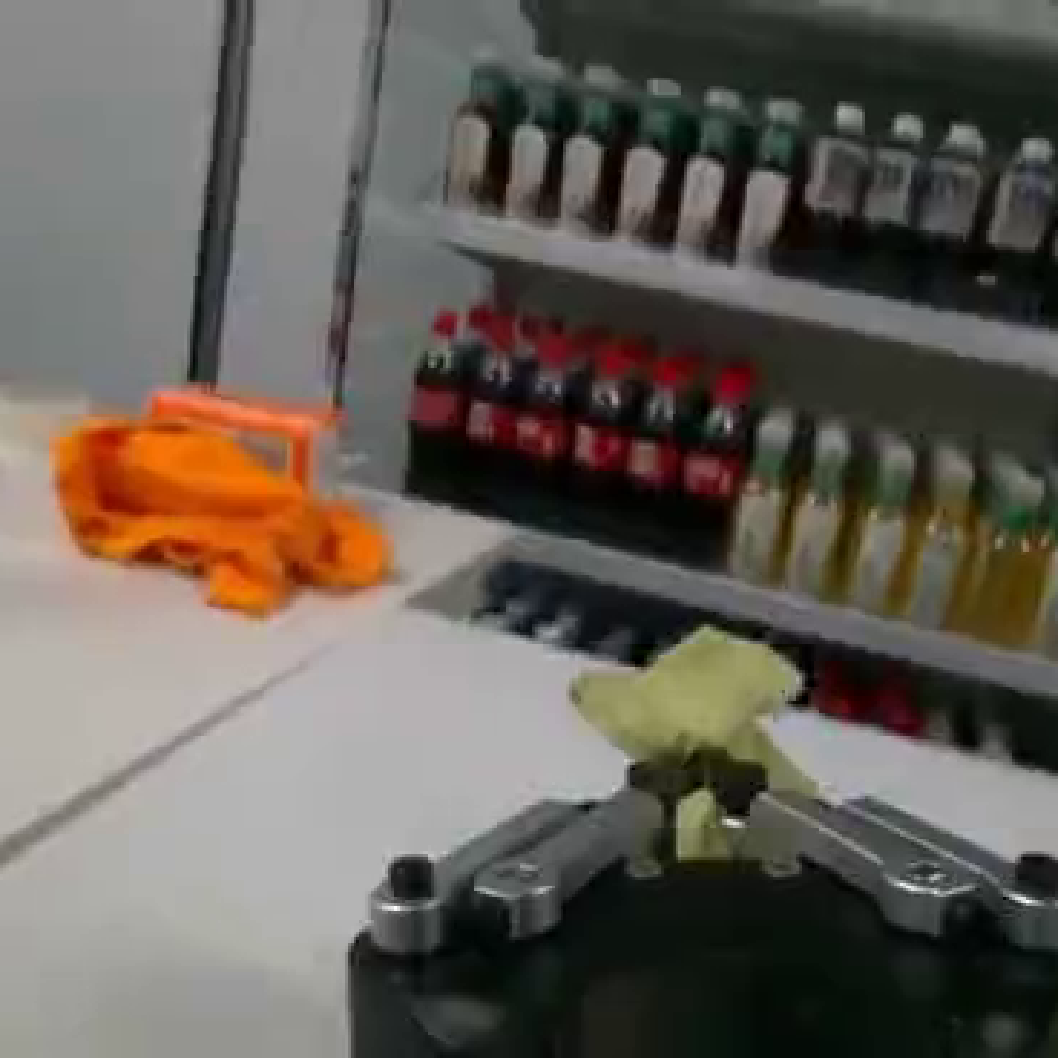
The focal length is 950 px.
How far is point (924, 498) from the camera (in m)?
1.138
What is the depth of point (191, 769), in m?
0.427
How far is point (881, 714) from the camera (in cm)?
118.1
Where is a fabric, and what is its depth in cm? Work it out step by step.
Position in the image: (171, 498)
Endpoints: (56, 453), (376, 582)
Span in pixels = sqrt((376 - 56)^2 + (582 - 453)^2) = 345 px
True span ≈ 24.2 cm
Depth = focal length * true span / span in pixels = 950 * 24.2 / 345 = 66.6 cm
